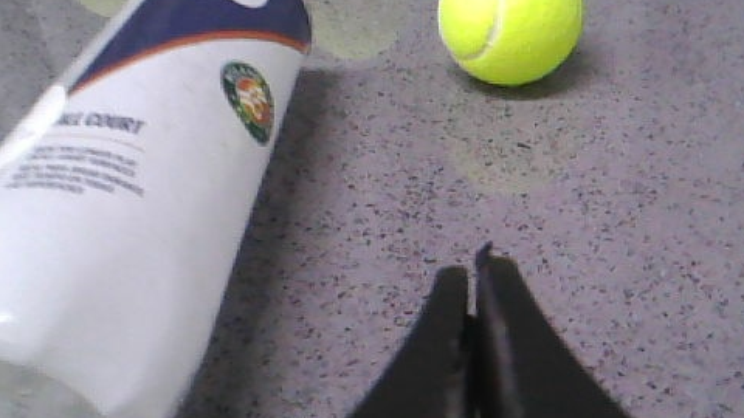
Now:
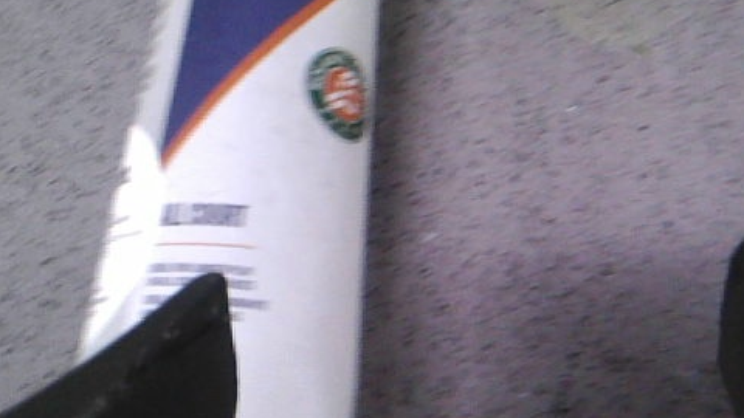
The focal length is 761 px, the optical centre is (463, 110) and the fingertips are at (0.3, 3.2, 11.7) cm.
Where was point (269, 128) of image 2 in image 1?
[181, 84]
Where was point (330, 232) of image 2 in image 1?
[217, 179]
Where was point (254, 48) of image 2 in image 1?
[183, 37]
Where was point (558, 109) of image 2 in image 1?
[447, 182]
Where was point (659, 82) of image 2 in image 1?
[539, 166]
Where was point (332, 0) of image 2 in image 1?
[259, 39]
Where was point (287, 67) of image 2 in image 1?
[209, 56]
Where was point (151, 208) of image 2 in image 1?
[49, 124]
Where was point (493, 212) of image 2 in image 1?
[374, 255]
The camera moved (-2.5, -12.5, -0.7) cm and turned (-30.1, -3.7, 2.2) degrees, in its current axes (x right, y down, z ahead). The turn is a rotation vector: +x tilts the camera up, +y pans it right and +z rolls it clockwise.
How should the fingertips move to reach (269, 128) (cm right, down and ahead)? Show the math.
Match in image 1: (181, 84)
Lens distortion: small
With the camera's turn undone = (181, 84) rotated by (30.1, 3.7, -2.2) degrees = (184, -347)
Parallax in y = -347 − 128 = -475 px
Pixels from centre = -347 − 110 = -457 px
Depth = (focal length × move down − pixels from centre × move ahead) / parallax = (761 × (-12.5) − (-457) × (-0.7)) / (-475) = (-9512.5 − 319.9) / (-475) = -9832.4 / (-475) = 20.7 cm
Right of the camera = (x − centre x) × depth / focal length = (269 − 463) × 20.7 / 761 = -5.3 cm
Down from the camera = (y − centre y) × depth / focal length = (128 − 110) × 20.7 / 761 = 0.5 cm
Offset = (right, down, depth) − fingertips = (-5.3, 0.5, 20.7) − (0.3, 3.2, 11.7) = (-5.6, -2.7, 9.0) cm
If I closed now, would that point be between the fingertips? no
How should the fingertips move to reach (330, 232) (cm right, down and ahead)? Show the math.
Match in image 1: (217, 179)
Lens distortion: small
With the camera's turn undone = (217, 179) rotated by (30.1, 3.7, -2.2) degrees = (246, -231)
Parallax in y = -231 − 232 = -463 px
Pixels from centre = -231 − 110 = -341 px
Depth = (focal length × move down − pixels from centre × move ahead) / parallax = (761 × (-12.5) − (-341) × (-0.7)) / (-463) = (-9512.5 − 238.7) / (-463) = -9751.2 / (-463) = 21.1 cm
Right of the camera = (x − centre x) × depth / focal length = (330 − 463) × 21.1 / 761 = -3.7 cm
Down from the camera = (y − centre y) × depth / focal length = (232 − 110) × 21.1 / 761 = 3.4 cm
Offset = (right, down, depth) − fingertips = (-3.7, 3.4, 21.1) − (0.3, 3.2, 11.7) = (-4.0, 0.2, 9.4) cm
If I closed now, would that point be between the fingertips? no
